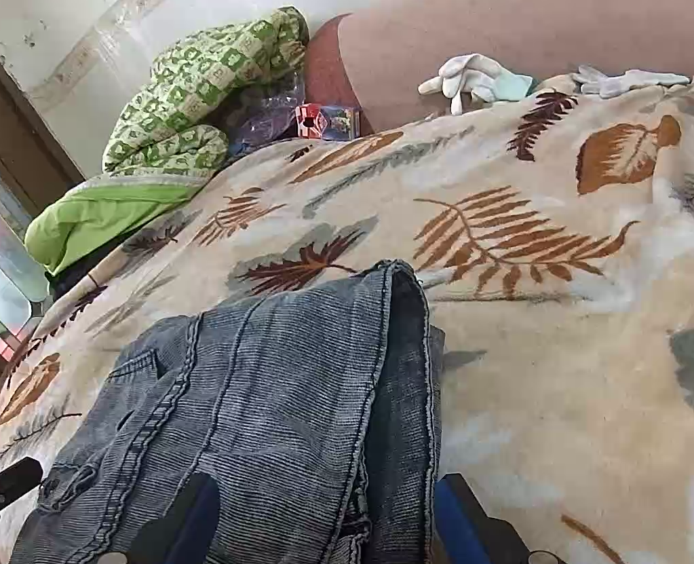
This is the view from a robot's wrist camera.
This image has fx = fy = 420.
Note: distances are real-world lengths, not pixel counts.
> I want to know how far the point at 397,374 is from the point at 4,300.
117.7 cm
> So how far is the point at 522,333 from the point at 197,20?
106.3 cm
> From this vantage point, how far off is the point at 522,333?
20.0 cm
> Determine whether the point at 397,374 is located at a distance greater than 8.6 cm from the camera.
yep
